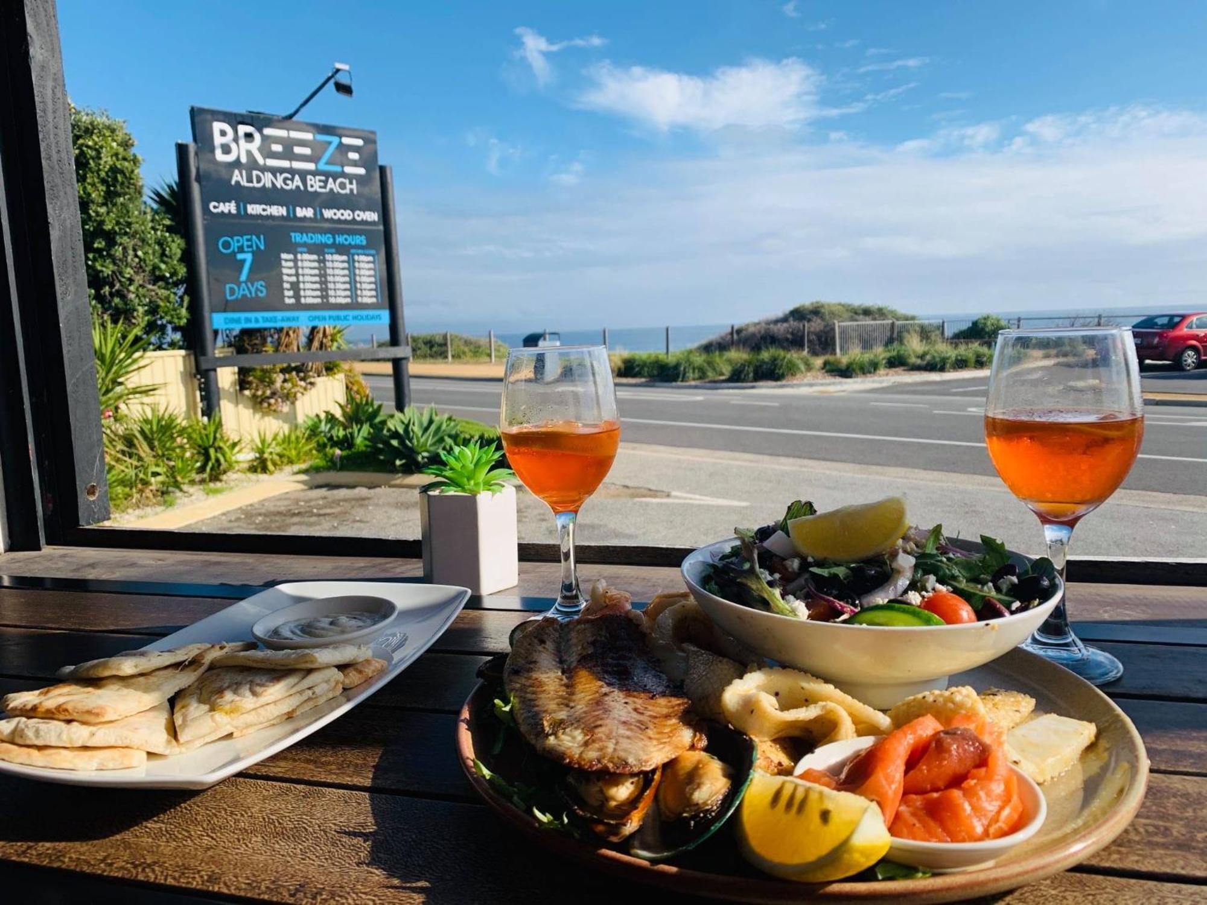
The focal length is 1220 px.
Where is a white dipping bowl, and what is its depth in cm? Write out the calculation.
Location: (866, 647)
Opposite edges: (703, 610), (1022, 639)
Size in pixels = √((1022 − 703)² + (639 − 610)²) = 320 px
True size ≈ 15.1 cm
Depth = focal length × true size / size in pixels = 1220 × 15.1 / 320 = 57.6 cm
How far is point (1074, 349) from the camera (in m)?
0.68
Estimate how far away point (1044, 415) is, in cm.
69.4
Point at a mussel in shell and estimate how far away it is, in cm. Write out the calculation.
Location: (696, 794)
Opposite edges: (643, 857), (745, 735)
Size in pixels = √((745 − 643)² + (857 − 735)²) = 159 px
True size ≈ 6.4 cm
Depth = focal length × true size / size in pixels = 1220 × 6.4 / 159 = 49.1 cm
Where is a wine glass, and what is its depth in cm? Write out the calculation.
Location: (1064, 447)
Opposite edges: (1062, 327), (1072, 670)
Size in pixels = √((1072 − 1062)² + (670 − 327)²) = 343 px
True size ≈ 19.6 cm
Depth = focal length × true size / size in pixels = 1220 × 19.6 / 343 = 69.7 cm
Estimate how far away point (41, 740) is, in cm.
56.0
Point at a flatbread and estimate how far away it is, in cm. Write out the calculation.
Location: (141, 661)
Opposite edges: (54, 673), (252, 644)
Size in pixels = √((252 − 54)² + (673 − 644)²) = 200 px
True size ≈ 10.1 cm
Depth = focal length × true size / size in pixels = 1220 × 10.1 / 200 = 61.6 cm
